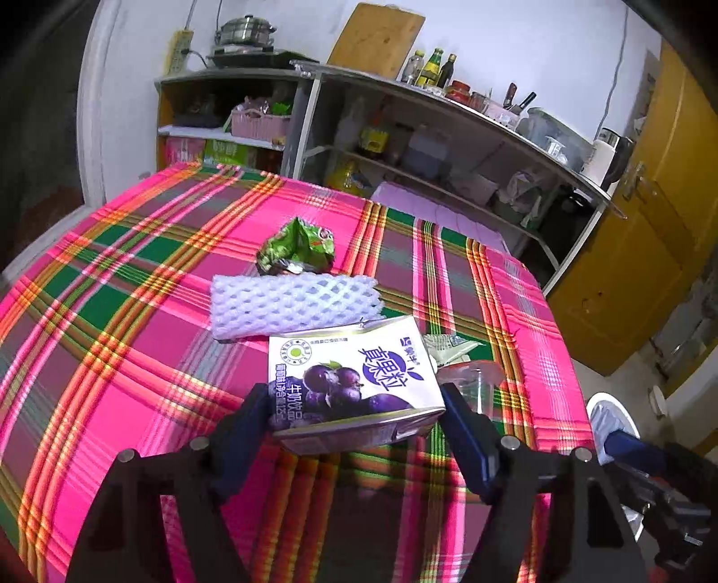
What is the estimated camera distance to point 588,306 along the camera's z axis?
3.038 feet

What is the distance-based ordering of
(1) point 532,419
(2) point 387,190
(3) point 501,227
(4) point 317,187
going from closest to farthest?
(1) point 532,419
(4) point 317,187
(2) point 387,190
(3) point 501,227

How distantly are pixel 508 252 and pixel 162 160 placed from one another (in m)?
1.525

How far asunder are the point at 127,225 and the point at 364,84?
0.811 metres

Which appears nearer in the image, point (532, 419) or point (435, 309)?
point (532, 419)

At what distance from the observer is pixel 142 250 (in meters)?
0.186

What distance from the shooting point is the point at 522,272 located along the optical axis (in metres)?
0.350

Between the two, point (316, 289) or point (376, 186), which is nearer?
point (316, 289)

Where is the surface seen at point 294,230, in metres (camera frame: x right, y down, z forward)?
(-0.044, -0.060, 0.190)

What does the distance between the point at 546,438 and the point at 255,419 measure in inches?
8.21

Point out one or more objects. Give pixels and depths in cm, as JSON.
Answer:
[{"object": "plaid worktop", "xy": [135, 359], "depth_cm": 12.6}]

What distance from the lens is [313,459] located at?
0.407 ft

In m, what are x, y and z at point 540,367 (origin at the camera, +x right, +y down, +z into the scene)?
(0.178, 0.052, 0.220)

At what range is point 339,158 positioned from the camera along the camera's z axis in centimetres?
110.4

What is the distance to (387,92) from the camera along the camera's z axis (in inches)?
26.72

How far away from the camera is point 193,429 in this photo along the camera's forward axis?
4.50 inches

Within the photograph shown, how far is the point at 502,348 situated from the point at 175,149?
1364 mm

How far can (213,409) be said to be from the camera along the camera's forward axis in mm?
126
